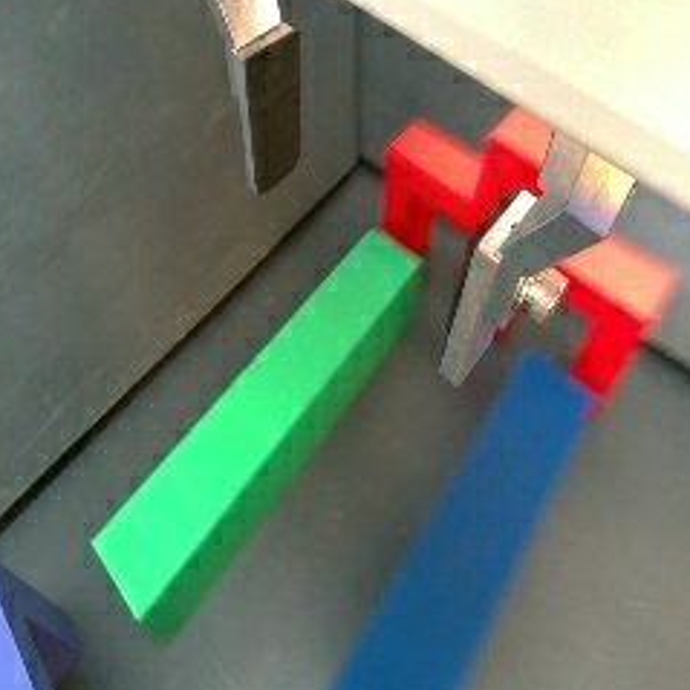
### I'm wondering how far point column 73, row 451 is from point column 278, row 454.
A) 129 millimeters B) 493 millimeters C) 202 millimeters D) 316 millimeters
A) 129 millimeters

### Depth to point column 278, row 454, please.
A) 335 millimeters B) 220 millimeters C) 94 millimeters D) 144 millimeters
B) 220 millimeters

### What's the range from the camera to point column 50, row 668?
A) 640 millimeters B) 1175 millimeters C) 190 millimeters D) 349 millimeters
C) 190 millimeters

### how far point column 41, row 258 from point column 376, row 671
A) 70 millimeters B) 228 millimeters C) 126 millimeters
B) 228 millimeters

